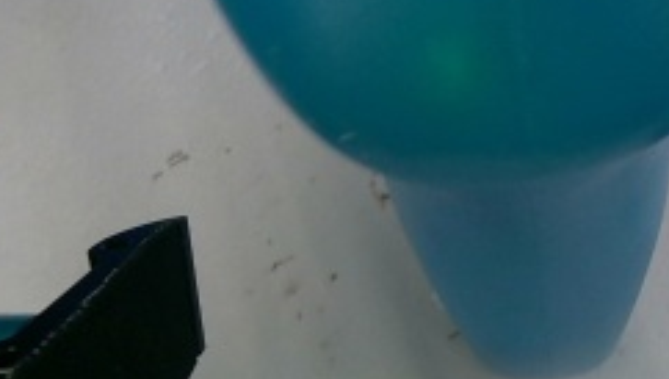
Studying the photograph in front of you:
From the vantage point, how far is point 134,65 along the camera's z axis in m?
0.265

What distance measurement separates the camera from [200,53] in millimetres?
255

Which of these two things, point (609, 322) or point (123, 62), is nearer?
point (609, 322)

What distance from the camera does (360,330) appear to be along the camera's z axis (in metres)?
0.184

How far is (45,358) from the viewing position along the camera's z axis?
6.6 cm

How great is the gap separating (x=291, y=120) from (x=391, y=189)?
5.2 centimetres

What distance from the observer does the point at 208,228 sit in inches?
8.61

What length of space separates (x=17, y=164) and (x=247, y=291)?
0.407ft

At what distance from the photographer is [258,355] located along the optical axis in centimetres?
19.2

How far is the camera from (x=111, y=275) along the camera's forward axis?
8.0 cm

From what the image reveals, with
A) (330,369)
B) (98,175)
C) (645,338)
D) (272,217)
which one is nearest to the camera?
(645,338)

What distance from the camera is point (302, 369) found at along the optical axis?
0.185 metres

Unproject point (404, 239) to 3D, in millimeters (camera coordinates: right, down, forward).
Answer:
(23, 16, 191)

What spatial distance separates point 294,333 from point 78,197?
108 millimetres

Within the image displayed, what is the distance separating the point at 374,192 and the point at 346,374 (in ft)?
0.196

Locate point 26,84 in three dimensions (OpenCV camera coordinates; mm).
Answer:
(-133, -46, 282)

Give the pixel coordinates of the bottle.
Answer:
(493, 48)

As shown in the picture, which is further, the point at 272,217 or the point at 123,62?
the point at 123,62
